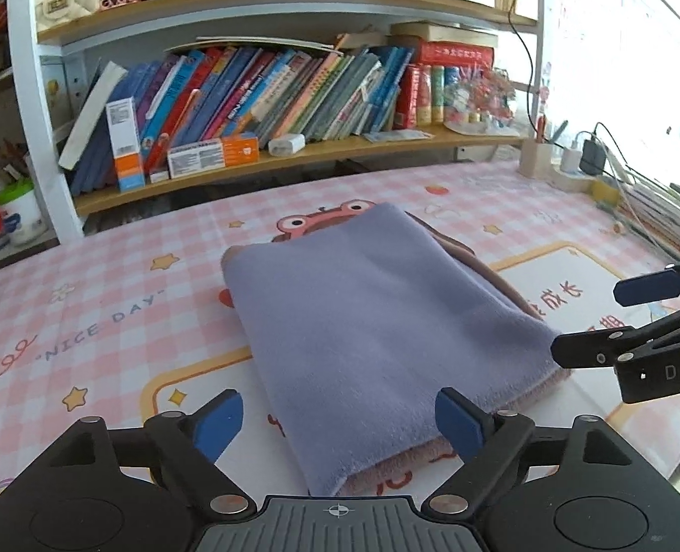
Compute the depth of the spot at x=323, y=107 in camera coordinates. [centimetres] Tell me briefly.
62.2 cm from the camera.
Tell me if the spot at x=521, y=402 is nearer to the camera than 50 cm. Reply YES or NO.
YES
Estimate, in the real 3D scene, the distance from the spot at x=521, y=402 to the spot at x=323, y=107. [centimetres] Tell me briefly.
Best guess: 57.8 cm.
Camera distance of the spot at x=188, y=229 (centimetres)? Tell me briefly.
The depth is 46.4 cm.
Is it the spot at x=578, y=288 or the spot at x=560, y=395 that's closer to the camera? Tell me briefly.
That's the spot at x=560, y=395.
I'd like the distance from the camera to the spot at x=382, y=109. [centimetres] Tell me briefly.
Looks like 66.7 cm.
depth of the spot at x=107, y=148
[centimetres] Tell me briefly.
Looks like 49.2 cm.
